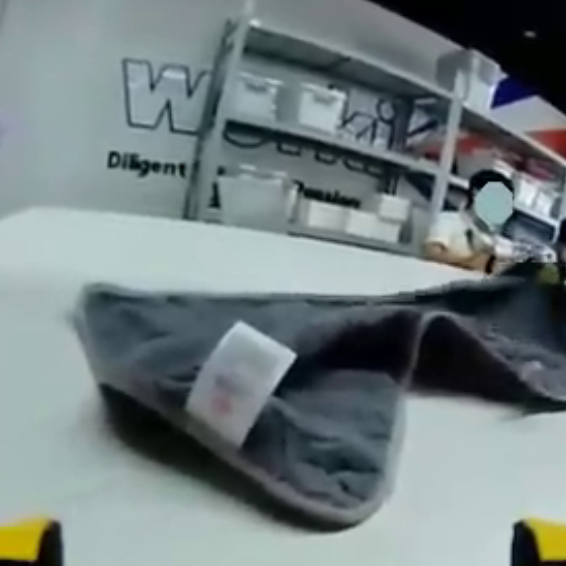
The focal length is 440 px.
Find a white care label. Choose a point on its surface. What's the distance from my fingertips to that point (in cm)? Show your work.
Where the fingertips would meet: pixel (297, 496), depth: about 12.4 cm
White care label: pixel (238, 381), depth: about 17.5 cm
Forward = object depth - fingertip depth = 17.5 - 12.4 = 5.1 cm
Right of the fingertips: about -2.5 cm
Down from the fingertips: about -2.9 cm
Total distance = sqrt(forward^2 + right^2 + down^2) = sqrt(5.1^2 + (-2.5)^2 + (-2.9)^2) = 6.4 cm
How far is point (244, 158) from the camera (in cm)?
274.3
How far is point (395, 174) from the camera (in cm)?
318.6
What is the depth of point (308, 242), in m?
1.237
